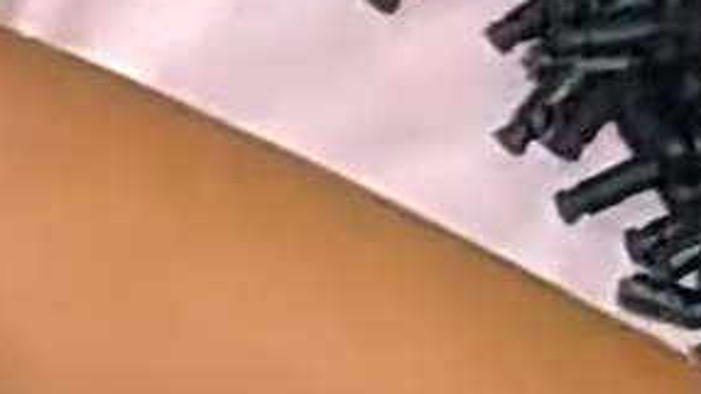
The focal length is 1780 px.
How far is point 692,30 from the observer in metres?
0.414

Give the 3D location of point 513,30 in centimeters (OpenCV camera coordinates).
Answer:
(4.0, -4.1, 43.6)

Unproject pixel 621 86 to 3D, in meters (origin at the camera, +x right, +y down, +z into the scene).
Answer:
(0.063, -0.026, 0.416)

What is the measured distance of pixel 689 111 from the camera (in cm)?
40.5

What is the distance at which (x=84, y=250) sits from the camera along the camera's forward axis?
27.1cm

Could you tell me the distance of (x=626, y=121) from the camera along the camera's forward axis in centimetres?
41.7

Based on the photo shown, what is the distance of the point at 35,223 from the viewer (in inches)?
10.66

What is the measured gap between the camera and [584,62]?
42.1cm

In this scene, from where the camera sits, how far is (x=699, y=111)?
15.90 inches

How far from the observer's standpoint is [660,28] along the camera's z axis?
41.7 centimetres

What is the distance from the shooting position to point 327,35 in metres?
0.441

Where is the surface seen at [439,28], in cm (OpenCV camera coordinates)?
(2.2, -4.2, 44.3)
